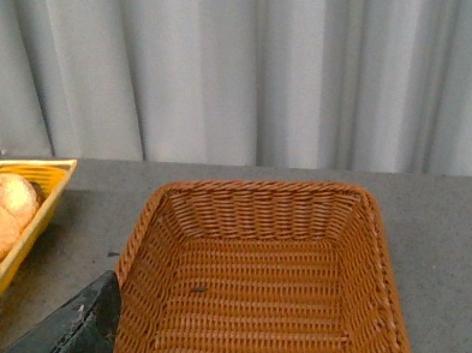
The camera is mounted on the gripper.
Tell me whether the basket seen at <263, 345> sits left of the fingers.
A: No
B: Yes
B
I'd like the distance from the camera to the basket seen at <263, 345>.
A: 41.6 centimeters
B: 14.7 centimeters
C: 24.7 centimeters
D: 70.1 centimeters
A
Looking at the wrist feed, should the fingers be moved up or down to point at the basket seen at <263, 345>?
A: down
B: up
A
